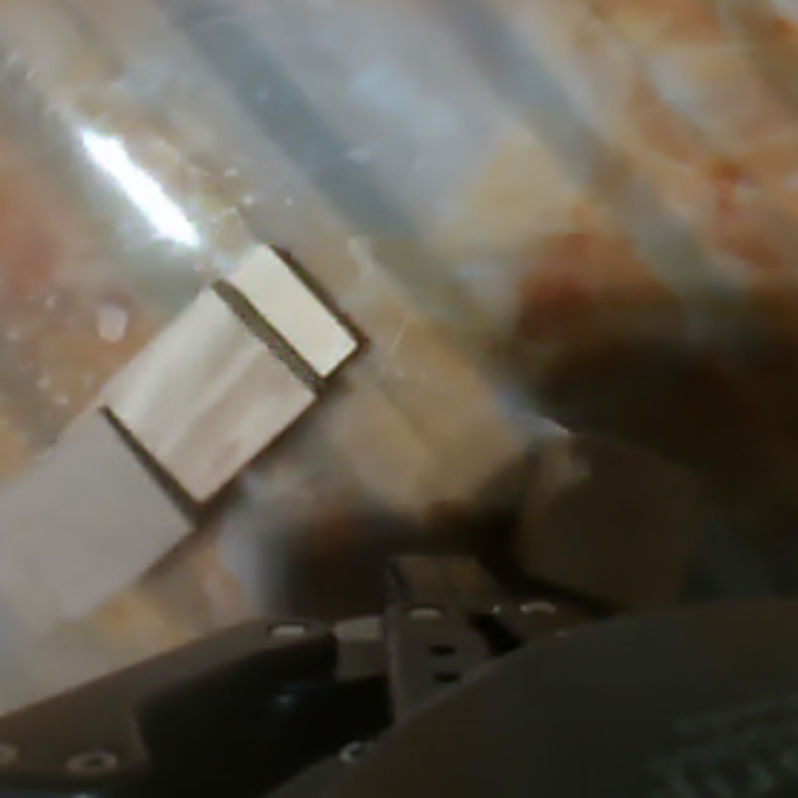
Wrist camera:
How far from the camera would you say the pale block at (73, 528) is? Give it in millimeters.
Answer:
243
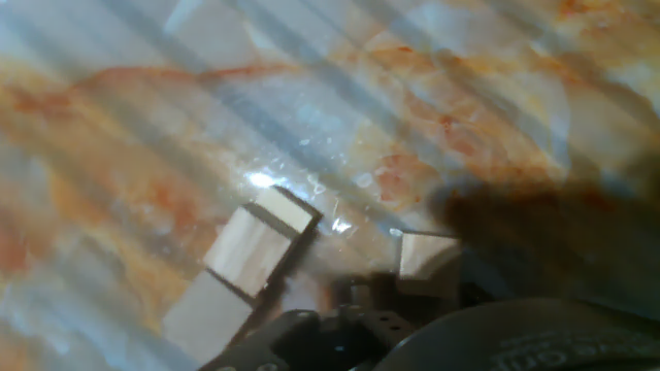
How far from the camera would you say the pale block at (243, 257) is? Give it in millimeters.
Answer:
207
